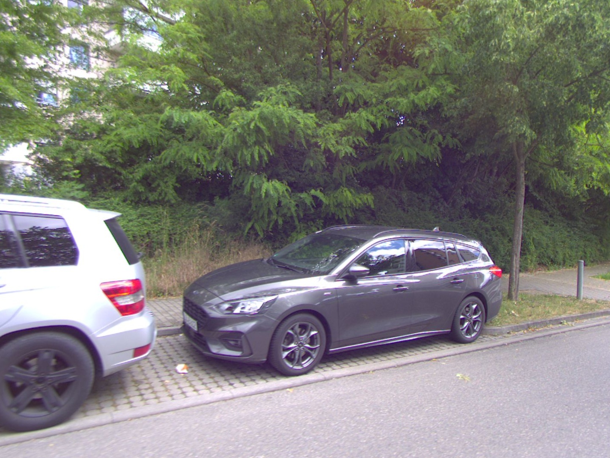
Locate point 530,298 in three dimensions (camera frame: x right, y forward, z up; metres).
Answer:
(4.29, 8.04, -1.28)

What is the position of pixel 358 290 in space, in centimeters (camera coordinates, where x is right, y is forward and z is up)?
(60, 468, -66)

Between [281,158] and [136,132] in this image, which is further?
[281,158]

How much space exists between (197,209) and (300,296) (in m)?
5.72

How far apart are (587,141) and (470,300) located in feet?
17.8

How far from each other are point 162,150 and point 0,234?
5.48m

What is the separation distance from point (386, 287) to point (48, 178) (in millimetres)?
7418

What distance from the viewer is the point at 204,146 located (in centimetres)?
955

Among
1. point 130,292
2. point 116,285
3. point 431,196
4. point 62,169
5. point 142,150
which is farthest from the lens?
point 431,196

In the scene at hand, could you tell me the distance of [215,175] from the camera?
10581 millimetres

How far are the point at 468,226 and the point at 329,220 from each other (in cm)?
486

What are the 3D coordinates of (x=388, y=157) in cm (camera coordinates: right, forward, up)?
(191, 974, 158)

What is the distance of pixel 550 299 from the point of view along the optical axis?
26.8 ft

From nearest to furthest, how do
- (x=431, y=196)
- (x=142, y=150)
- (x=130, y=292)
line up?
(x=130, y=292) < (x=142, y=150) < (x=431, y=196)

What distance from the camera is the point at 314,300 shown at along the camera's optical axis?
14.6 feet

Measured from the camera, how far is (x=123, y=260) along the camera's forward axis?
11.4 ft

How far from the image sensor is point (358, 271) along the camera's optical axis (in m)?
4.70

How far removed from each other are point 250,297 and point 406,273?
2058 millimetres

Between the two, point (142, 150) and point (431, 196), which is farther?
point (431, 196)

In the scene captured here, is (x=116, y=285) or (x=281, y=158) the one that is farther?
(x=281, y=158)

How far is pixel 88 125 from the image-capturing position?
345 inches

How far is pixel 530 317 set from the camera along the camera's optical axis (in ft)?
22.1

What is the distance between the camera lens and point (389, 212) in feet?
34.4
